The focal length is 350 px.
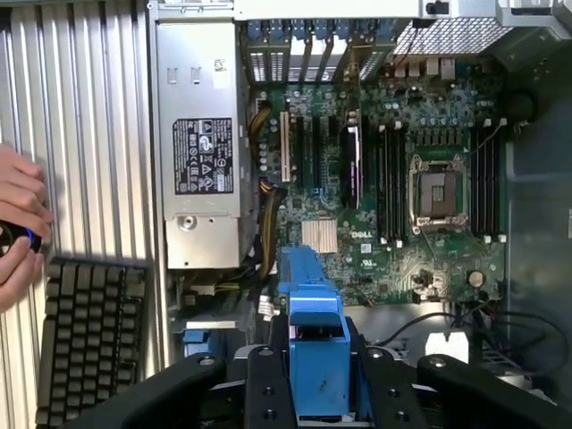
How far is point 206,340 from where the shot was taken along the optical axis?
0.326m

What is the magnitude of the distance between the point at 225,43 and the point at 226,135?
0.077 metres

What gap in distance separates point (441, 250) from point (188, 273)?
1.062ft

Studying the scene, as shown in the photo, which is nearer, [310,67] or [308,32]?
[308,32]

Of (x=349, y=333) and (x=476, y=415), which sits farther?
(x=349, y=333)

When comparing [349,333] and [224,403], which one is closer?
[224,403]

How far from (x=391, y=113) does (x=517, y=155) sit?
16.8 centimetres

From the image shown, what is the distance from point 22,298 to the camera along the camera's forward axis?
1.556 feet

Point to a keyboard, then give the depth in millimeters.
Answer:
[89, 331], 445 millimeters

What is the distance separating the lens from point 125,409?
80 millimetres

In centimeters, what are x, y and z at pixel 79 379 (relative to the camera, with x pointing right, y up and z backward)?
(-26.6, -20.8, -45.0)

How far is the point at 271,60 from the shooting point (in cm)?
36.9

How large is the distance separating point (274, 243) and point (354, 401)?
269 millimetres

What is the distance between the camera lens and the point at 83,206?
473 millimetres

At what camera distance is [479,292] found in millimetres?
466

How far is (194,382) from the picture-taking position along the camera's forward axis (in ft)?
0.305

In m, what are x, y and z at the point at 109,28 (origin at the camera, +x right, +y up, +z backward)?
(-0.229, 0.248, -0.453)

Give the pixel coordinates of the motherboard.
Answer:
(402, 179)

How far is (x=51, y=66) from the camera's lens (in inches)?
18.08
